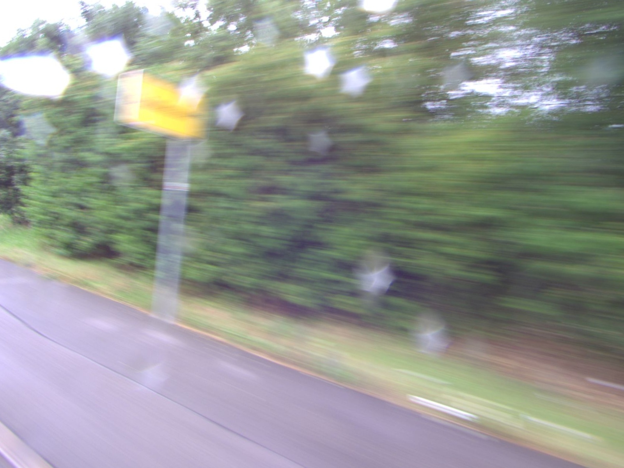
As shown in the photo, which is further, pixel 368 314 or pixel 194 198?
pixel 194 198

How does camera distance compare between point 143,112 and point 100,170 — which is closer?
point 143,112

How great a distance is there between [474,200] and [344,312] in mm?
2164

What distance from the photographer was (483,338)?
4.82 meters

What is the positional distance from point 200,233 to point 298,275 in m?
1.60

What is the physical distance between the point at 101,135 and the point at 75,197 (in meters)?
1.72

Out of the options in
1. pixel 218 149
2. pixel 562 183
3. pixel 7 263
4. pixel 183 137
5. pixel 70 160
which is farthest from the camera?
pixel 7 263

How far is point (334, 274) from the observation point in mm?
5059

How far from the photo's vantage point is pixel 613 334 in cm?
435

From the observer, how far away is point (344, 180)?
16.0 ft

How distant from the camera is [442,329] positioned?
16.1ft

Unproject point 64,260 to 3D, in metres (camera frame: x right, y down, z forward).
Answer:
(-5.35, 0.55, 8.19)

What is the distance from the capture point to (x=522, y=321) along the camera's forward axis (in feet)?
15.1

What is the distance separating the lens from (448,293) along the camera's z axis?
4.93 meters

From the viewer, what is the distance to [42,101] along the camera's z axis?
25.9 ft

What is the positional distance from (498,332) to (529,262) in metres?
0.90

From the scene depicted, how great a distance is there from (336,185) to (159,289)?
10.8 feet

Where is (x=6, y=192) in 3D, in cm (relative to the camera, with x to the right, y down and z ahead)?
(-1083, -143, 1342)

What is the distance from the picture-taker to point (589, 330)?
4009 mm

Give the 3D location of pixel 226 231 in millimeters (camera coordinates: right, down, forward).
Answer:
(-1195, -29, 5315)

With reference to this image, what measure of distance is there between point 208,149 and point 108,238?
3.35m

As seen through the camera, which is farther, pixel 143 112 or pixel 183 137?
pixel 183 137

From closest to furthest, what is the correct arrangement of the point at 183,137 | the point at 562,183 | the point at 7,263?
the point at 562,183, the point at 183,137, the point at 7,263
